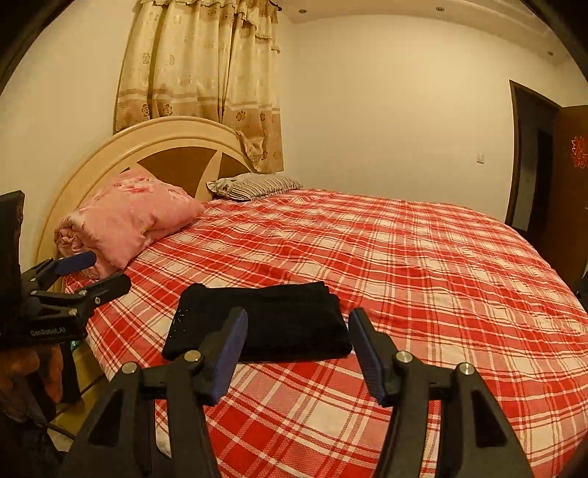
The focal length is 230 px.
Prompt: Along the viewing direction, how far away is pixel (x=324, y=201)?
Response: 124.7 cm

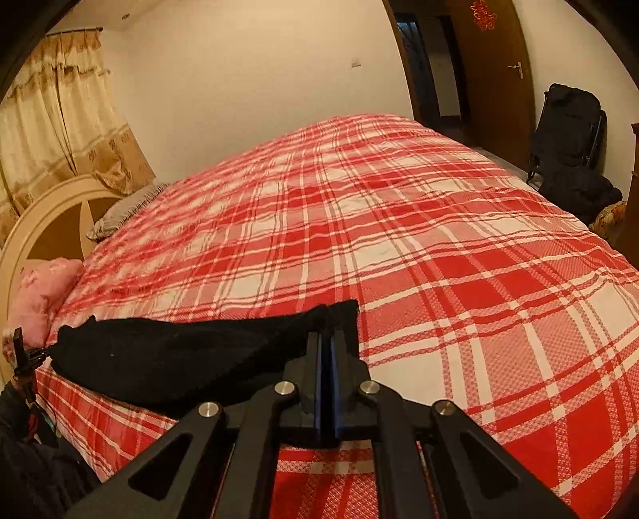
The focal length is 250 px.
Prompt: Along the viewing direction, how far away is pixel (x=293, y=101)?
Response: 178.1 cm

